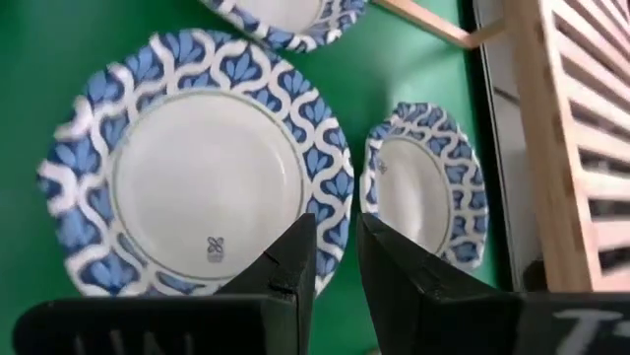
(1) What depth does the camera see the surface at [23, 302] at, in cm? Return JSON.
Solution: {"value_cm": 15.9}
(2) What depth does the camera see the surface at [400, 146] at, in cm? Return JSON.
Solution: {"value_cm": 34.1}
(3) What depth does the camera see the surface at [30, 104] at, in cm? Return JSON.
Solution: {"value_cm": 17.3}
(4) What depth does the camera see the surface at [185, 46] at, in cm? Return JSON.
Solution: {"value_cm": 18.3}
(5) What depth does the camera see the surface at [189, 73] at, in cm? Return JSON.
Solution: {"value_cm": 19.7}
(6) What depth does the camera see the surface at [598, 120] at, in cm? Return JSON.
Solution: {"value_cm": 19.8}
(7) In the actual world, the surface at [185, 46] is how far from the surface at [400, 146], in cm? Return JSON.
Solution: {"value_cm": 23.2}
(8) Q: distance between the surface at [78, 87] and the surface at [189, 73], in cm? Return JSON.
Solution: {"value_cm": 6.4}
